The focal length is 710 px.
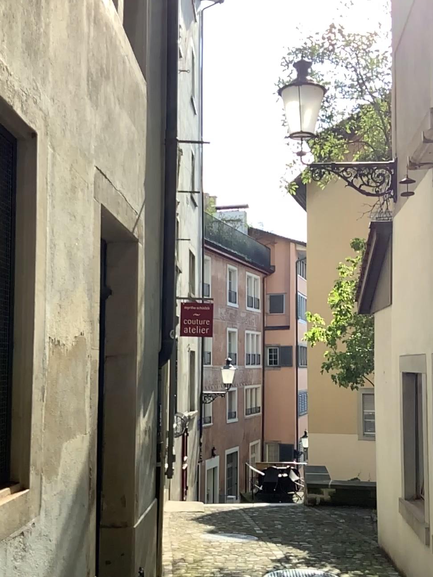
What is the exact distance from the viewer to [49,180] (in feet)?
9.40

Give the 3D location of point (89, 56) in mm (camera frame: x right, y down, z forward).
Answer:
(-631, -1154, 3642)

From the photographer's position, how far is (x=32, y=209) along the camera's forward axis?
272cm

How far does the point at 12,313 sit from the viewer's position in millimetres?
2582

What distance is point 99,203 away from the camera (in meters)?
3.85

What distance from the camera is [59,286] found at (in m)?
2.95

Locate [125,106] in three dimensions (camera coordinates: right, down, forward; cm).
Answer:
(-56, -112, 449)

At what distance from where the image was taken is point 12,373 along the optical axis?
8.40ft

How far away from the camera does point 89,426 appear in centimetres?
338

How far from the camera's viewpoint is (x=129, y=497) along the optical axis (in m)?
4.66

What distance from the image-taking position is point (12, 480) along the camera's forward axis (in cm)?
252
